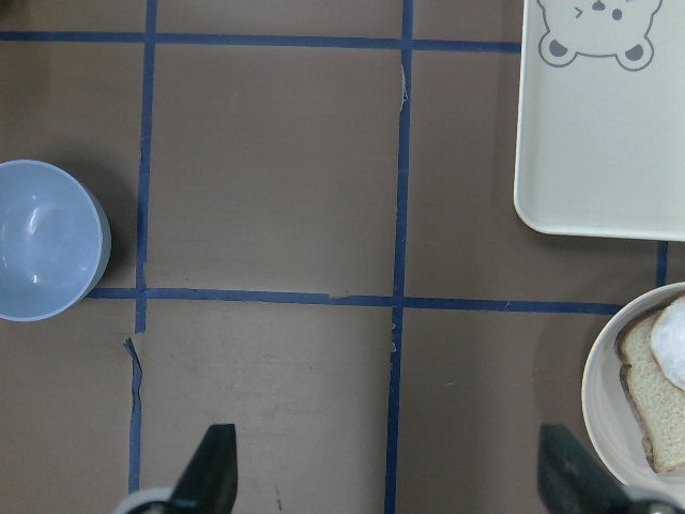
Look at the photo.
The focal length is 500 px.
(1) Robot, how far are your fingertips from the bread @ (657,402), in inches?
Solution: 15.4 inches
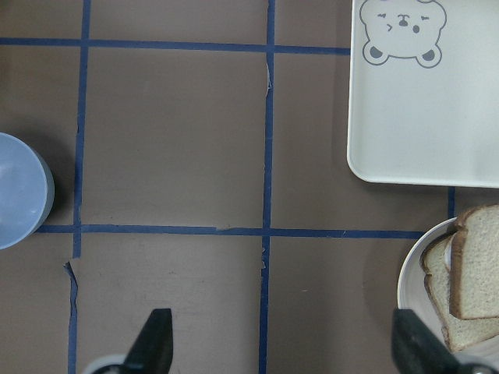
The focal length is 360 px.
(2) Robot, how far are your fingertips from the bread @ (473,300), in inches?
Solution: 15.4 inches
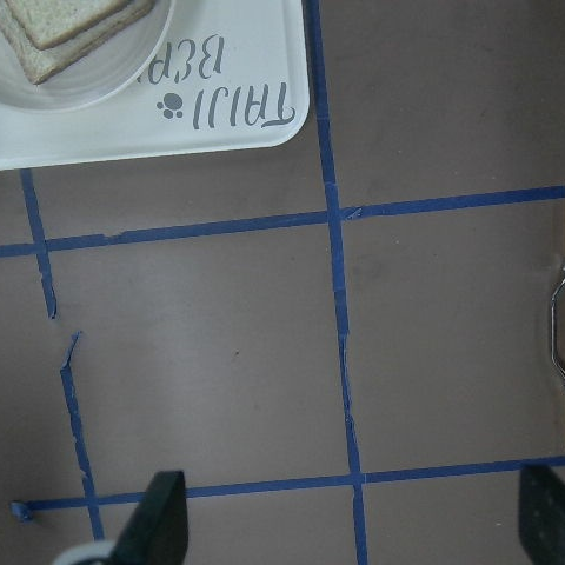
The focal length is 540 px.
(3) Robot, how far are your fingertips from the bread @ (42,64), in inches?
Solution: 15.2 inches
